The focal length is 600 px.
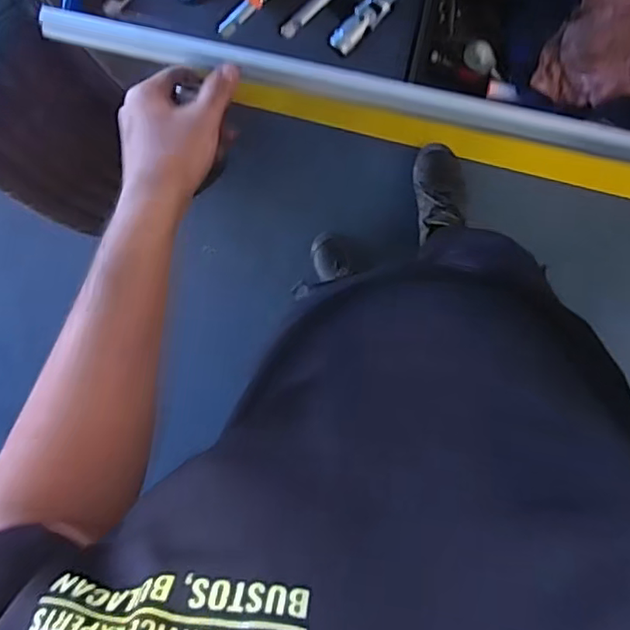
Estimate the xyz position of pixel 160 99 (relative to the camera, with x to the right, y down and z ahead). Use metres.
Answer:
(-0.115, -0.165, 0.424)

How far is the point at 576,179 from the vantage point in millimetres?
1124

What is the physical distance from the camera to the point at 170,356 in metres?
1.389

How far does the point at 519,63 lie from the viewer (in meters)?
0.447

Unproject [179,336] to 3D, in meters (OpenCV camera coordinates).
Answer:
(-0.303, 0.024, 1.395)

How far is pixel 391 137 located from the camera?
1.288 meters

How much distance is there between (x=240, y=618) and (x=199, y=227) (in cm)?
122.0

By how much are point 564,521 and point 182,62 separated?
1.317 ft

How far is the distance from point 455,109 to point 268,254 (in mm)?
960

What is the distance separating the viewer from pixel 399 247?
52.03 inches

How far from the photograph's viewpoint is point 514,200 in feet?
4.022

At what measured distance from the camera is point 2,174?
2.819 feet

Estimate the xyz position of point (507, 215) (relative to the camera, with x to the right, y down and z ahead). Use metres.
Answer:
(0.413, -0.228, 1.245)

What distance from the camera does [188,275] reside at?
1379 mm

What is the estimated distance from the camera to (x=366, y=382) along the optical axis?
332 millimetres

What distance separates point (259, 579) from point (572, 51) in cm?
42.3

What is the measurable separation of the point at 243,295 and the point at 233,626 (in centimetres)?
120.6

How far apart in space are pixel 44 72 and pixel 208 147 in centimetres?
53.2
